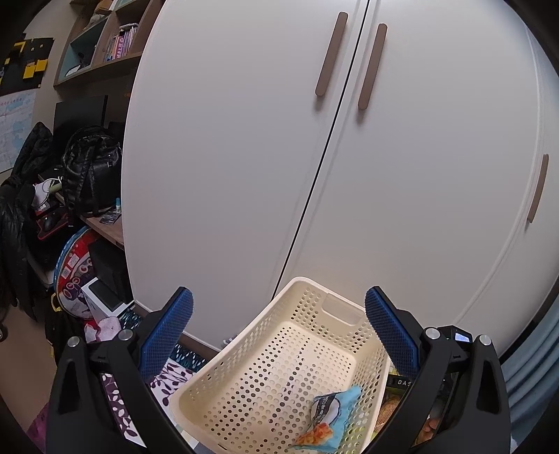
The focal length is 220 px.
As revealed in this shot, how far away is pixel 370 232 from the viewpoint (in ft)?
1.091

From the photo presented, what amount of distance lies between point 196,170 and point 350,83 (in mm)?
303

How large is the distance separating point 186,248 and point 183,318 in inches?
15.26

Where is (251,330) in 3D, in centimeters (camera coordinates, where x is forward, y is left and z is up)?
(24.2, 3.2, -12.2)

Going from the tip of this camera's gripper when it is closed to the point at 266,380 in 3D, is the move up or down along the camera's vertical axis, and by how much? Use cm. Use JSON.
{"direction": "down", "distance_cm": 19.7}

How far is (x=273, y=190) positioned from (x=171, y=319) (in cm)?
29.0

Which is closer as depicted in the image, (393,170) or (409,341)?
(409,341)

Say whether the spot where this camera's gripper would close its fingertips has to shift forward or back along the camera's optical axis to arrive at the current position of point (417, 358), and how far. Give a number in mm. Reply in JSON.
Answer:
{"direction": "back", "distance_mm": 75}

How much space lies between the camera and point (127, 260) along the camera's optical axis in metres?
0.544

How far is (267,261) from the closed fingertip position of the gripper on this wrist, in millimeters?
276

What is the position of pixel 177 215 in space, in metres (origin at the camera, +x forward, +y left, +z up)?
(0.421, 0.209, 0.031)

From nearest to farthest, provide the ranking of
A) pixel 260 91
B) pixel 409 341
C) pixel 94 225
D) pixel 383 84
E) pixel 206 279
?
pixel 409 341 < pixel 383 84 < pixel 260 91 < pixel 206 279 < pixel 94 225

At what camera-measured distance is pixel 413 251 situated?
1.055 feet

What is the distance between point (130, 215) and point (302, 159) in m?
0.452

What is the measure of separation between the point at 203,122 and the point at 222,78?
0.284 feet

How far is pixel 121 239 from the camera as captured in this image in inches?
21.61

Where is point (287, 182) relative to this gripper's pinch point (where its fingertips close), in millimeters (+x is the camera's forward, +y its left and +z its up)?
(208, -17, 111)

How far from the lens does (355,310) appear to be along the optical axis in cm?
32.1

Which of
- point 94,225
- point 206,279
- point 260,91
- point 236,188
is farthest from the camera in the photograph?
point 94,225

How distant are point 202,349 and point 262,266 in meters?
0.435

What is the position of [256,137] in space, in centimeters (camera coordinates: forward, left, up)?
(32.2, 3.3, 14.7)

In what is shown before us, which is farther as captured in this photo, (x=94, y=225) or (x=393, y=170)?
(x=94, y=225)

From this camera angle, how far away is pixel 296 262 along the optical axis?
39.0cm

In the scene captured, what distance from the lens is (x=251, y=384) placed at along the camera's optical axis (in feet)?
0.854

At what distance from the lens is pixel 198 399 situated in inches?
7.09

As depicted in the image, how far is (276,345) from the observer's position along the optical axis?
0.335 meters

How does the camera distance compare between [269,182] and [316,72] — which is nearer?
[316,72]
